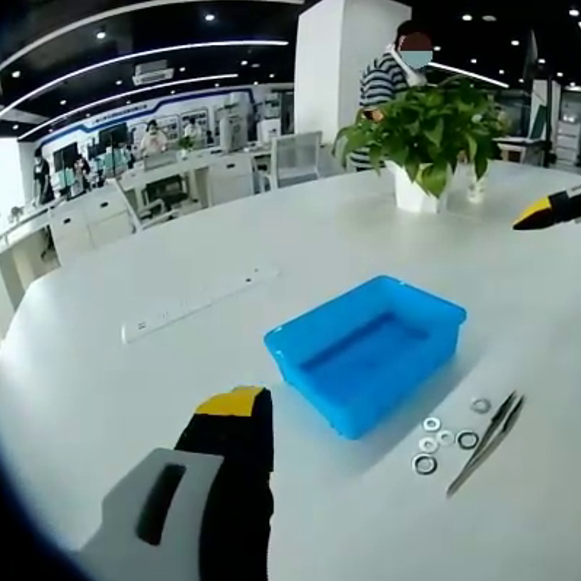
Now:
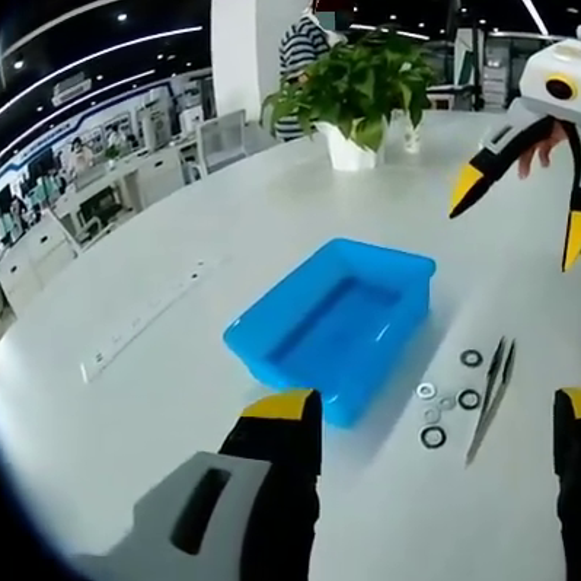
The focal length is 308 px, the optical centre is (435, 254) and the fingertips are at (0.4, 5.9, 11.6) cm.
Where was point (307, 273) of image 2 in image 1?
[352, 300]
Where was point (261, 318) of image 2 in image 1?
[302, 330]
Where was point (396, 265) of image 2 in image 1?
[431, 309]
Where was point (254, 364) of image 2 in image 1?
[287, 369]
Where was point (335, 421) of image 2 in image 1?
[345, 432]
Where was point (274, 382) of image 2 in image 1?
[301, 388]
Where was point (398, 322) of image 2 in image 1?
[422, 359]
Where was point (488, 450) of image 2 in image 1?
[472, 487]
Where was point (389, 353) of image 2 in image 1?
[407, 384]
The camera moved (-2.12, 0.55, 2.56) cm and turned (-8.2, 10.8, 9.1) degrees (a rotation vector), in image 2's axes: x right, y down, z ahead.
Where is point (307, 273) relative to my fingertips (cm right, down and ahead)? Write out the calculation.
Same point in image 1: (352, 300)
Lens distortion: too large to triangulate
Estimated depth ≈ 28.5 cm
Right of the camera ≈ -12.6 cm
Down from the camera ≈ 1.8 cm
Offset = (right, down, depth) − fingertips = (-12.6, 1.8, 28.5) − (0.4, 5.9, 11.6) = (-13.0, -4.1, 16.9) cm
Would closing now pinch that exact spot? no
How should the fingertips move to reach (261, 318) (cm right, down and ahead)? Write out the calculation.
Same point in image 1: (302, 330)
Lens distortion: too large to triangulate
Estimated depth ≈ 23.4 cm
Right of the camera ≈ -15.2 cm
Down from the camera ≈ 5.5 cm
Offset = (right, down, depth) − fingertips = (-15.2, 5.5, 23.4) − (0.4, 5.9, 11.6) = (-15.6, -0.4, 11.8) cm
Would closing now pinch that exact spot? no
